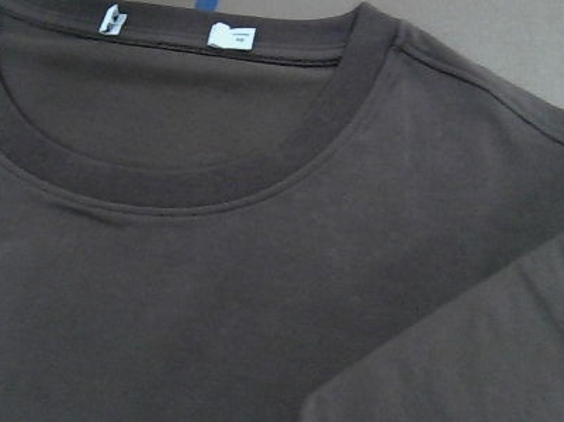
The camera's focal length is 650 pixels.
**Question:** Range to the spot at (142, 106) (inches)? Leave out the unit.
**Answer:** 10.8

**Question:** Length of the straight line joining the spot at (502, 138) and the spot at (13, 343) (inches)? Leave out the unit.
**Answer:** 8.1

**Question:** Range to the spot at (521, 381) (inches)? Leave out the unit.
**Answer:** 8.7

